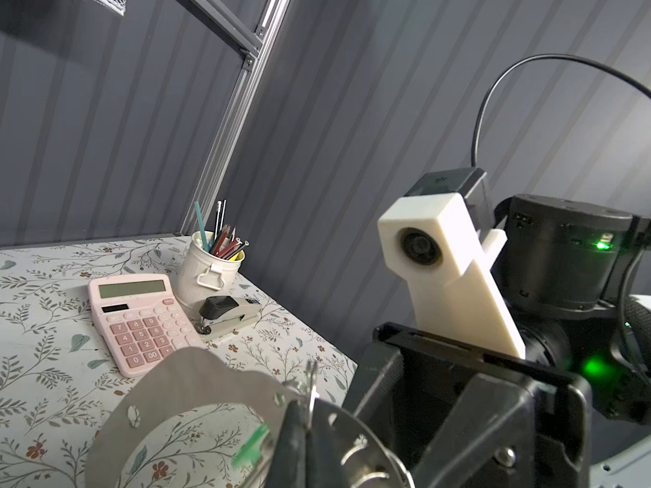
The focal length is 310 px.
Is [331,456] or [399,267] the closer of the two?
[331,456]

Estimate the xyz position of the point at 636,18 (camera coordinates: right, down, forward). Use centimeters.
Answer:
(48.6, -33.2, 52.3)

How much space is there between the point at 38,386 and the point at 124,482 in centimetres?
13.2

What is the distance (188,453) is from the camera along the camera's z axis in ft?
1.062

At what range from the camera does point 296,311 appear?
0.752 m

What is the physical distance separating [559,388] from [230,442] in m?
0.346

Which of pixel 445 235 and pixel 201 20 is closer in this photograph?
pixel 445 235

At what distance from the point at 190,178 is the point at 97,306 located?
0.414m

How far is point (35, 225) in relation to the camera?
0.480m

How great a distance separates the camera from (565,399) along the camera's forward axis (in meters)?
0.132

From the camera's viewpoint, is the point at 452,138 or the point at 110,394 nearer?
the point at 110,394

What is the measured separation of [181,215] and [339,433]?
78.2 cm

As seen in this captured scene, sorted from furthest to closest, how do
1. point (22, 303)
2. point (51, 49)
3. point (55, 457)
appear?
point (51, 49) → point (22, 303) → point (55, 457)

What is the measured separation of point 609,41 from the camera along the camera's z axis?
1.757 ft

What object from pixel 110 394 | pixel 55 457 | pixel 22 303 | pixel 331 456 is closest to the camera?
pixel 331 456

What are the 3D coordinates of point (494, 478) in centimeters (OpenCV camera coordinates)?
(6.7, 8.7, 13.0)

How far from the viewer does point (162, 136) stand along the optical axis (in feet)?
1.997

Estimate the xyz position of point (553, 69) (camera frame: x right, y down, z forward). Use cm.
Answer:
(38.7, -27.9, 55.9)

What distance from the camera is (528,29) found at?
56.5 cm

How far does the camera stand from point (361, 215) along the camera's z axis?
0.682 meters

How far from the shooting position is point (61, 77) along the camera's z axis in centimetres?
41.6

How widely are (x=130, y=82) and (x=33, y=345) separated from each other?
1.318 feet

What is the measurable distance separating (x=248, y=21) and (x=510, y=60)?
52.1 centimetres
